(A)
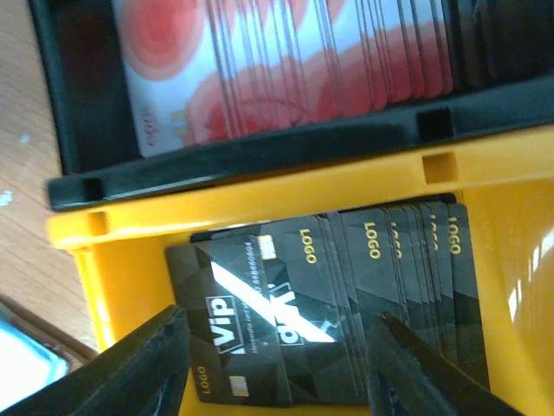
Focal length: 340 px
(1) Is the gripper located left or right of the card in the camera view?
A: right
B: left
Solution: B
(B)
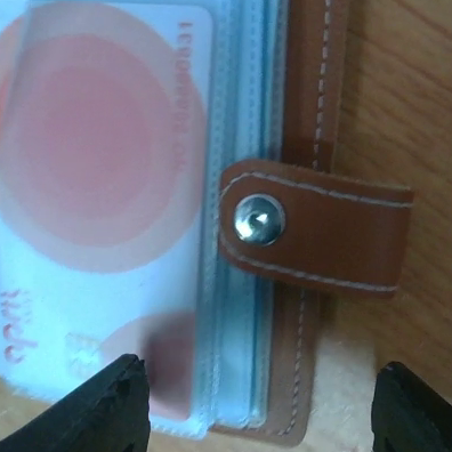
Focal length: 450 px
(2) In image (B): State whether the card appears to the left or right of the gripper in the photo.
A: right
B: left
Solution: B
